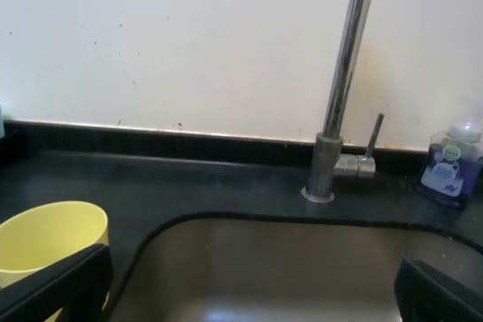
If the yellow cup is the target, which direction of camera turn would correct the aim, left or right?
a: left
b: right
a: left
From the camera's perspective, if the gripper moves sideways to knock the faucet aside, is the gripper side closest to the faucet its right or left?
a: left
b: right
b: right
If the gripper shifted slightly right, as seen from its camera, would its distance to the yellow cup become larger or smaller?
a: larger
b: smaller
a: larger
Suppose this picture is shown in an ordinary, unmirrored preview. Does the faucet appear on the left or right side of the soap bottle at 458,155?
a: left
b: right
a: left
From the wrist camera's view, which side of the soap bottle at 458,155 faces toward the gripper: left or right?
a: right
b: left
b: left
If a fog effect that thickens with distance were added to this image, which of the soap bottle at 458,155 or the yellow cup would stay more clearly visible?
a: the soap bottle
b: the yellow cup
b: the yellow cup
